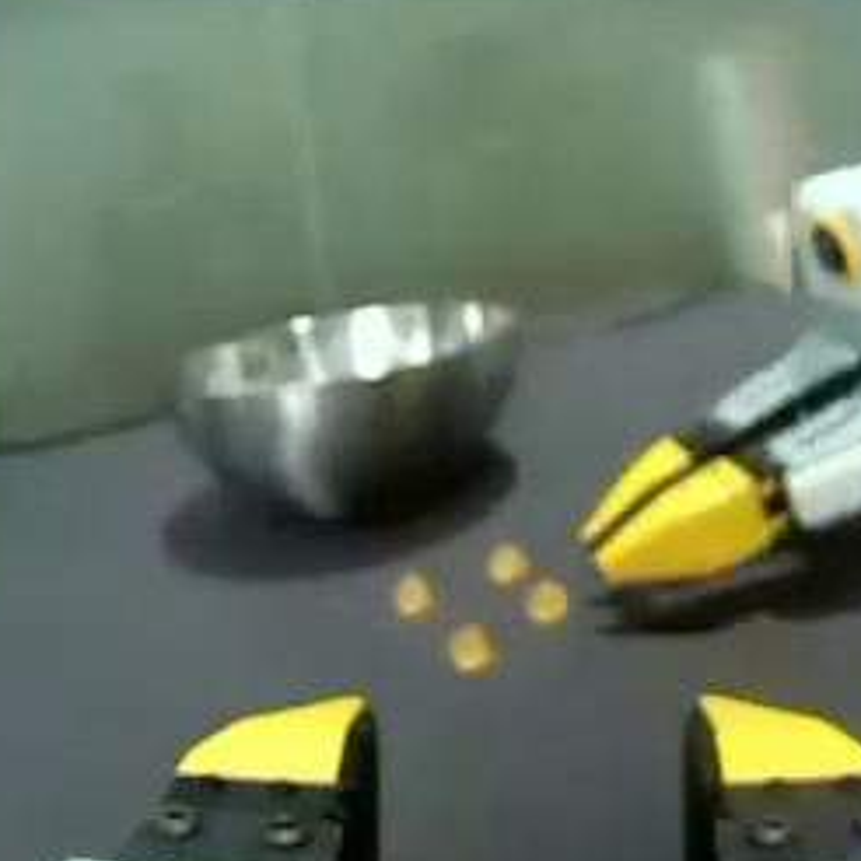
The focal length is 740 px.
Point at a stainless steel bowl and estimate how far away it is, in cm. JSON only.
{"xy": [337, 414], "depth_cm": 30.7}
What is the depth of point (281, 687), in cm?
23.5
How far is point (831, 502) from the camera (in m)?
0.225
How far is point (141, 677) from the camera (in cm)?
24.2
